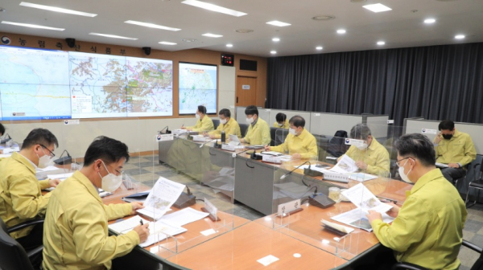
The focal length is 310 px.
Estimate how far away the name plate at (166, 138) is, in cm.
318.0
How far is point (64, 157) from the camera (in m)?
3.121
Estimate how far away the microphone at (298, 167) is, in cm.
247.7
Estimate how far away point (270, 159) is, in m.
3.531
